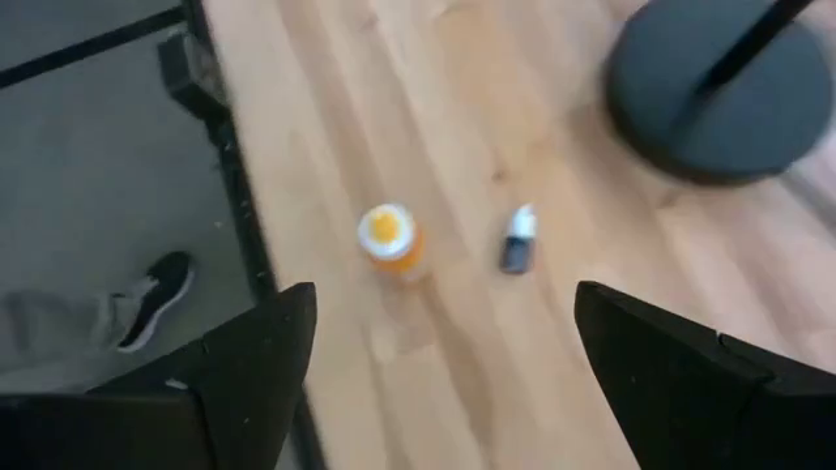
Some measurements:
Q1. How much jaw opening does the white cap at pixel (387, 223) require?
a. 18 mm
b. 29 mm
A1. b.

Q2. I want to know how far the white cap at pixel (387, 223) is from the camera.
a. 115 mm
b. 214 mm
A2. b.

